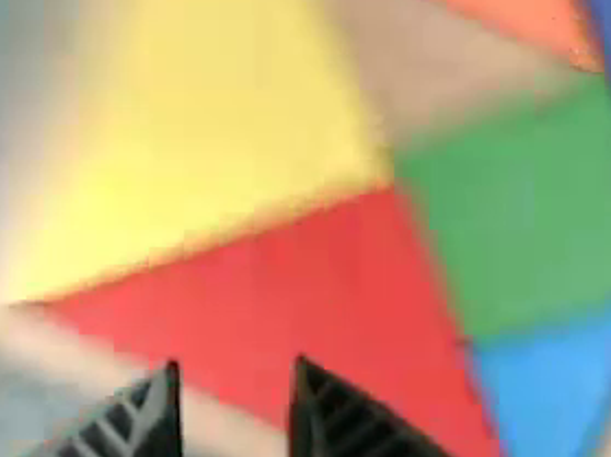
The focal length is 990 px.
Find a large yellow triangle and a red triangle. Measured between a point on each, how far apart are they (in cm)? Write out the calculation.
Large yellow triangle: at (224, 123), depth: about 16.9 cm
Red triangle: at (336, 287), depth: about 17.2 cm
Gap in the image plane: about 3.4 cm
Depth gap = 17.2 - 16.9 = 0.3 cm
Distance = sqrt(gap in the image plane^2 + depth gap^2) = sqrt(3.4^2 + 0.3^2) = 3.4 cm
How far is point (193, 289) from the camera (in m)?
0.177
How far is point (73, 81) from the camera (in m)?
0.173
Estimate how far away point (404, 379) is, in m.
0.173
